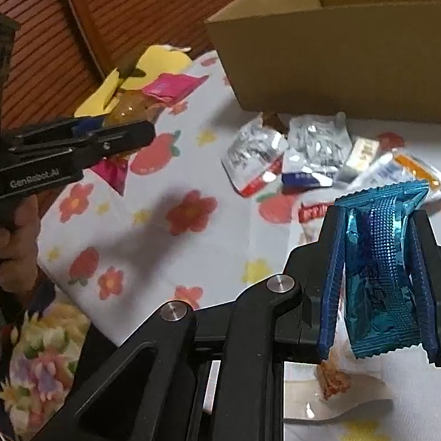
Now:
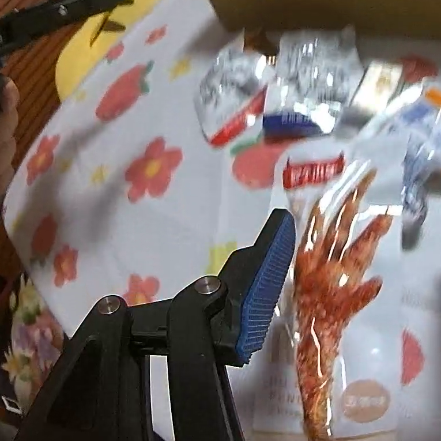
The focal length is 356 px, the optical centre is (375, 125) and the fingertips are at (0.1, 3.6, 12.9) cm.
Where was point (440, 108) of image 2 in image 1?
[404, 166]
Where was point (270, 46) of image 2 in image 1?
[282, 125]
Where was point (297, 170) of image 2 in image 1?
[308, 210]
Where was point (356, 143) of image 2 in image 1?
[349, 191]
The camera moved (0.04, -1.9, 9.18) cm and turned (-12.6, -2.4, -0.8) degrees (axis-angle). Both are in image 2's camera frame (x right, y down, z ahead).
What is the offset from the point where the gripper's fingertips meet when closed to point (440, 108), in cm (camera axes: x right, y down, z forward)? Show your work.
Same point in image 1: (404, 166)
Lens distortion: small
Corrected for the turn = (404, 166) rotated by (12.6, 2.4, 0.8) degrees = (419, 88)
Disparity in x = 419 − 440 = -21 px
Pixels from centre = 419 − 375 = 44 px
Depth = (focal length × move right − pixels from centre × move ahead) / disparity = (356 × 0.04 − 44 × 9.18) / (-21) = (14.24 − 403.92) / (-21) = -389.68 / (-21) = 18.6 cm
Right of the camera = (x − centre x) × depth / focal length = (440 − 375) × 18.6 / 356 = 3.4 cm
Down from the camera = (y − centre y) × depth / focal length = (108 − 125) × 18.6 / 356 = -0.9 cm
From the fingertips = (right, down, depth) − fingertips = (3.4, -0.9, 18.6) − (0.1, 3.6, 12.9) = (3.3, -4.5, 5.7) cm
Between the fingers? no
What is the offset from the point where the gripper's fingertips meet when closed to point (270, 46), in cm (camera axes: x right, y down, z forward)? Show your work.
Same point in image 1: (282, 125)
Lens distortion: too large to triangulate
Estimated depth ≈ 26.2 cm
Right of the camera ≈ -8.1 cm
Down from the camera ≈ -6.1 cm
From the fingertips = (right, down, depth) − fingertips = (-8.1, -6.1, 26.2) − (0.1, 3.6, 12.9) = (-8.2, -9.7, 13.3) cm
Between the fingers? no
